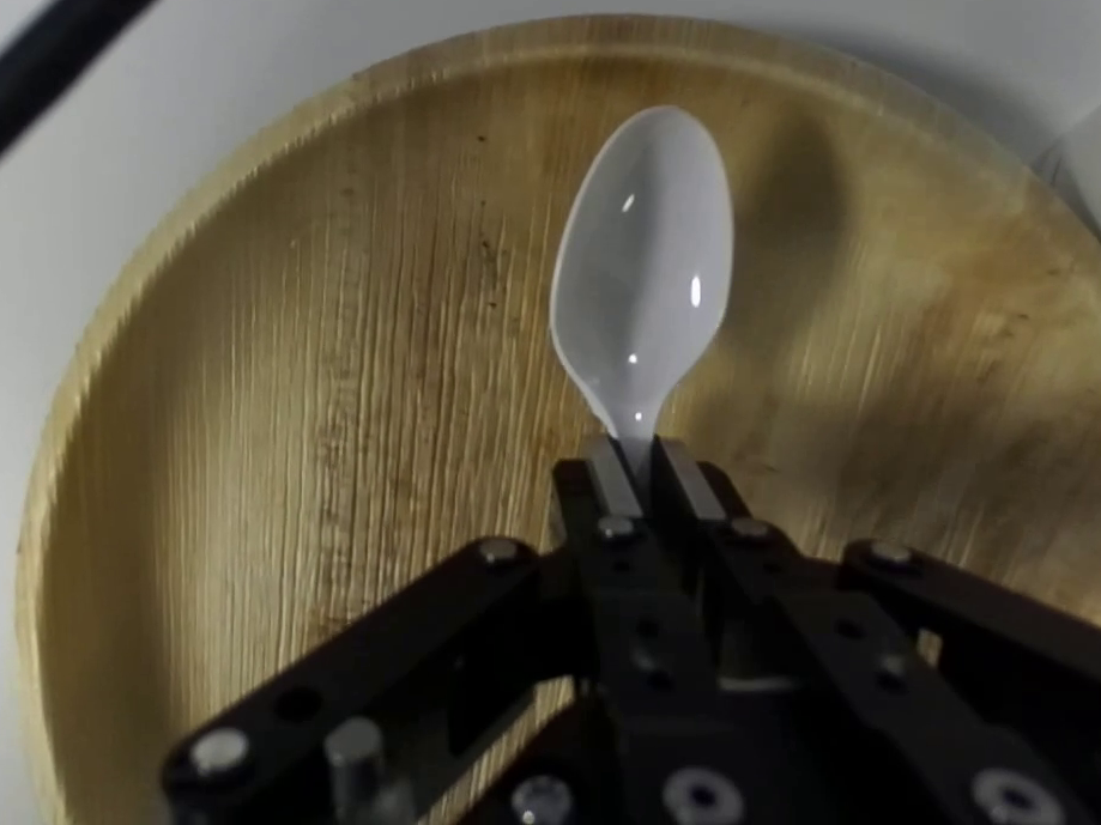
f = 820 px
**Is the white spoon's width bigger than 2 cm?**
yes

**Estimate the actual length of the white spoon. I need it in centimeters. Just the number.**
6.3

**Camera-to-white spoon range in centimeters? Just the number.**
16.8

